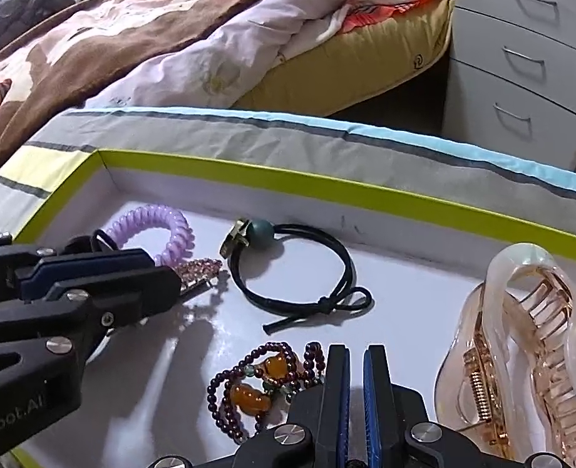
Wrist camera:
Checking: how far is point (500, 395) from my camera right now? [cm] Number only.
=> 8.9
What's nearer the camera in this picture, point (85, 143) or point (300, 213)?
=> point (300, 213)
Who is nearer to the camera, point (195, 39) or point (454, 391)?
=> point (454, 391)
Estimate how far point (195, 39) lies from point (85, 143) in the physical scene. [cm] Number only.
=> 38.8
